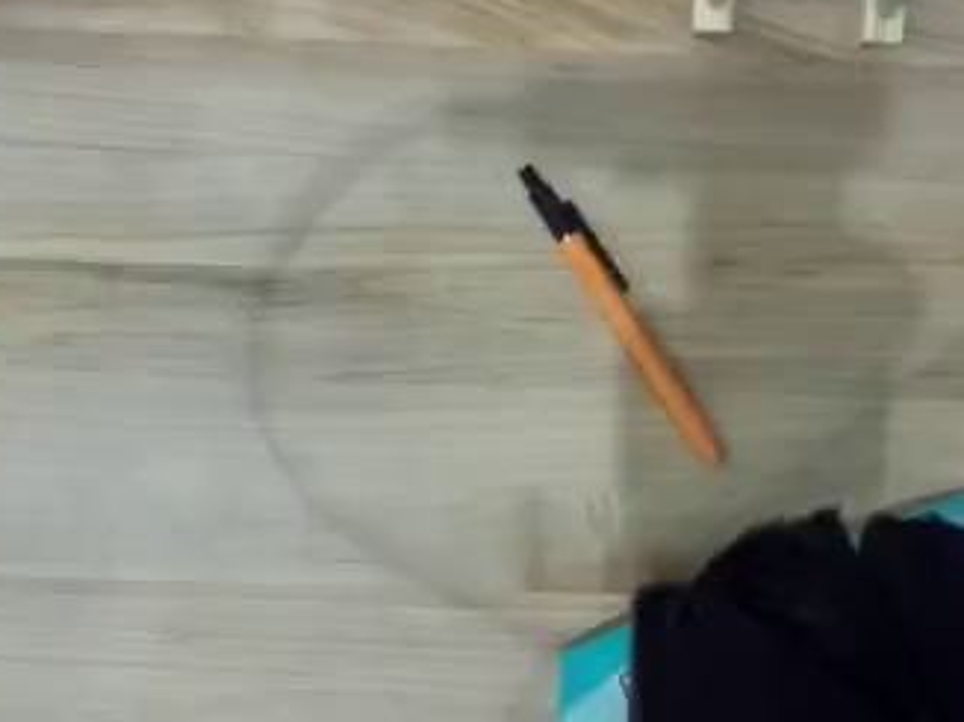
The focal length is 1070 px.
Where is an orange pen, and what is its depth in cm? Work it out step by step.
Position in the image: (591, 263)
Edge pixels: (525, 166), (722, 460)
Span in pixels = √((722 - 525)² + (460 - 166)²) = 354 px
True span ≈ 14.8 cm
Distance = focal length · true span / span in pixels = 1070 · 14.8 / 354 = 44.7 cm
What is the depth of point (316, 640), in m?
0.475
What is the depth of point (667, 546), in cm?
47.1
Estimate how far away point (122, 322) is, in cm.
45.1
